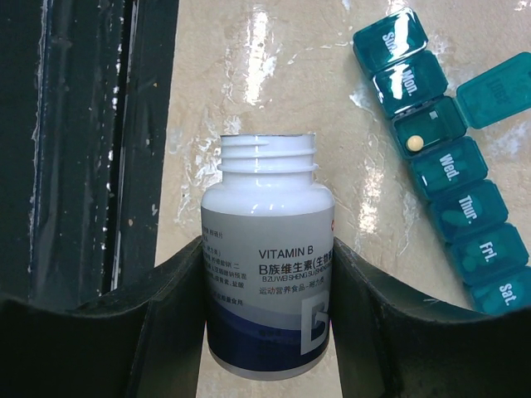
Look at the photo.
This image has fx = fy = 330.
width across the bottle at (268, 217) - 4.5 centimeters.
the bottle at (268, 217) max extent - 8.2 centimeters.
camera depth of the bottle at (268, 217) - 10.1 centimeters.
